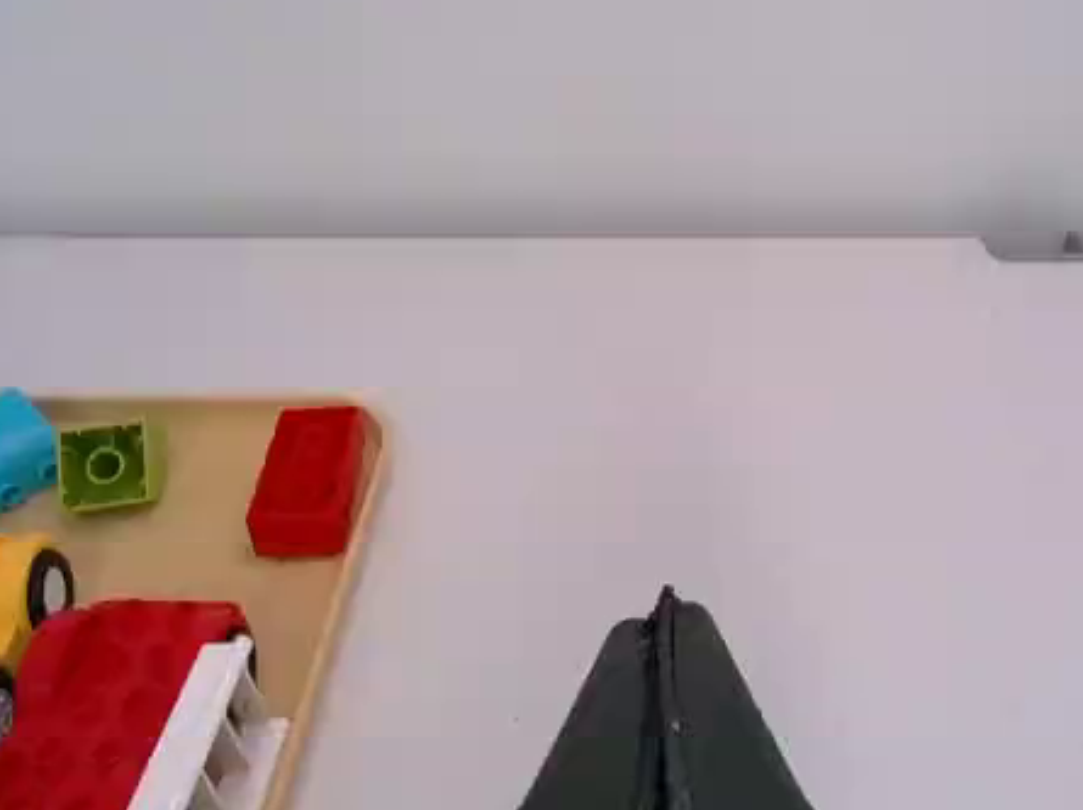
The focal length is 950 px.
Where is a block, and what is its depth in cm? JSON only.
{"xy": [302, 504], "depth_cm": 34.2}
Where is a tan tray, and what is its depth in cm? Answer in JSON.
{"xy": [183, 546], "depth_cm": 35.2}
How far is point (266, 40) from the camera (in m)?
0.531
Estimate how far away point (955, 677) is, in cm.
31.4
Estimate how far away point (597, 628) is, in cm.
32.9
